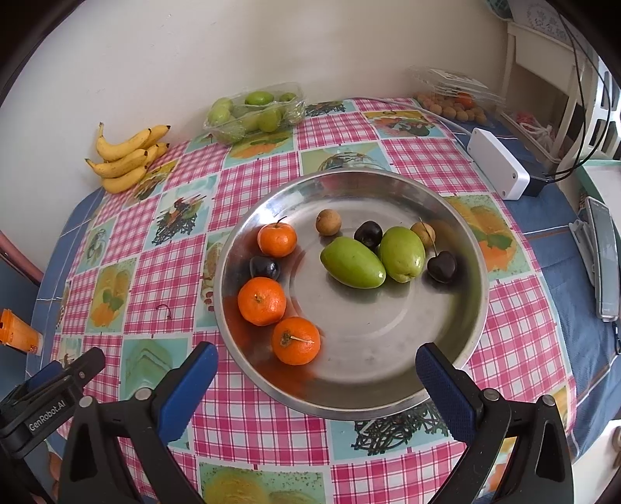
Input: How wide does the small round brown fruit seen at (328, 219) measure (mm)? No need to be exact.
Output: 25 millimeters
